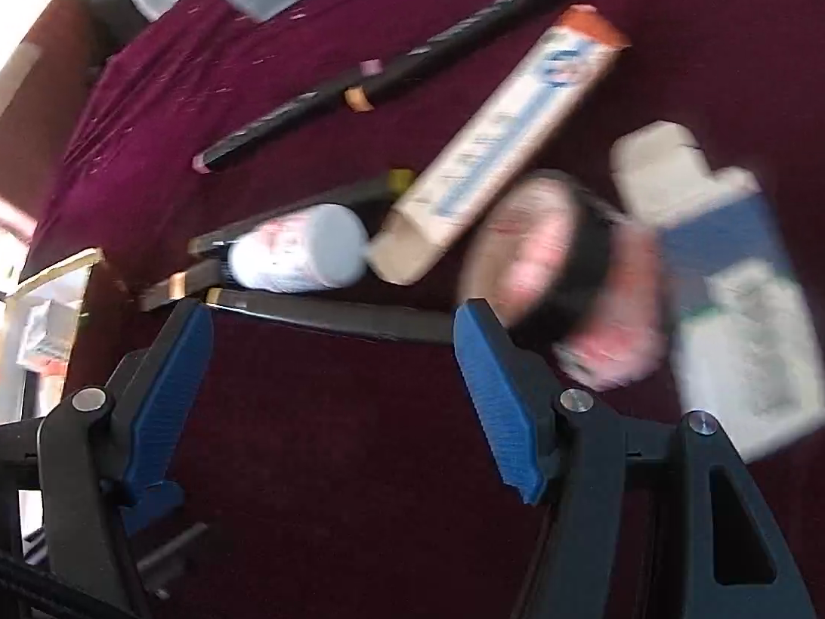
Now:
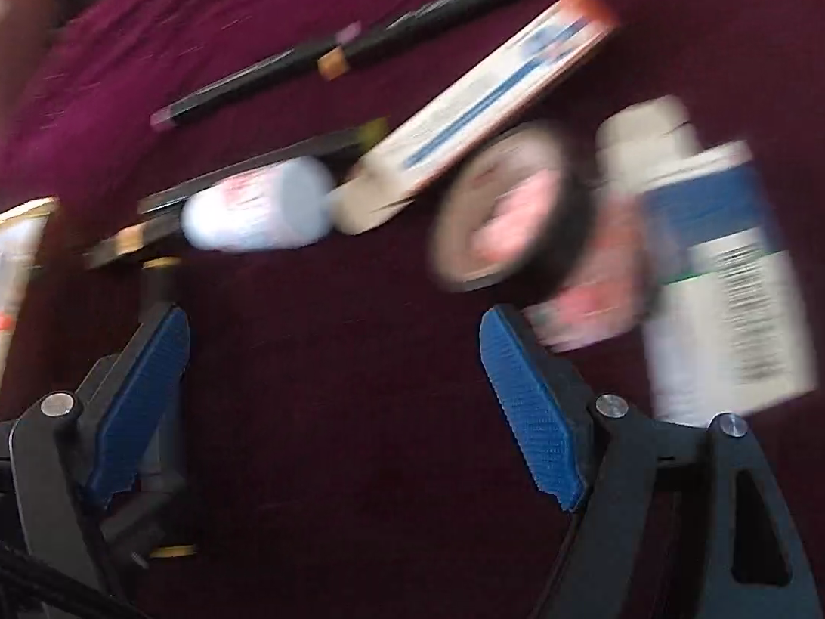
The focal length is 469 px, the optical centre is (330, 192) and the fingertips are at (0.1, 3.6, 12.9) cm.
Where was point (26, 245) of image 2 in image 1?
[81, 293]
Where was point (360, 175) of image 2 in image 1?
[394, 223]
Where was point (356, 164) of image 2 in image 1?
[389, 212]
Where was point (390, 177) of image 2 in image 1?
[423, 225]
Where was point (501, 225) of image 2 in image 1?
[522, 264]
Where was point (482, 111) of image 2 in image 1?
[503, 143]
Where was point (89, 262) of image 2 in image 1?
[142, 305]
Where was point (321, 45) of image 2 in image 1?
[346, 81]
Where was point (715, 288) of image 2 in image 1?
[730, 321]
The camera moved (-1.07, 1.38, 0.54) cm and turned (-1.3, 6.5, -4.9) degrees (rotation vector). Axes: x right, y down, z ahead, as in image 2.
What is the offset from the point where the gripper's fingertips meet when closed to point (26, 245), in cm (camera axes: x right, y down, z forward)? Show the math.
Match in image 1: (81, 293)
Lens distortion: too large to triangulate
Depth by eye ≈ 28.2 cm
Right of the camera ≈ -21.8 cm
Down from the camera ≈ 3.8 cm
Offset = (right, down, depth) - fingertips = (-21.8, 3.8, 28.2) - (0.1, 3.6, 12.9) = (-21.9, 0.2, 15.3) cm
Would closing now pinch that exact spot? no
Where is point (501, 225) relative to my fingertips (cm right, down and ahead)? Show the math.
Match in image 1: (522, 264)
Lens distortion: too large to triangulate
Depth by eye ≈ 14.4 cm
Right of the camera ≈ 5.5 cm
Down from the camera ≈ 1.1 cm
Offset = (right, down, depth) - fingertips = (5.5, 1.1, 14.4) - (0.1, 3.6, 12.9) = (5.4, -2.5, 1.5) cm
Would closing now pinch that exact spot? no
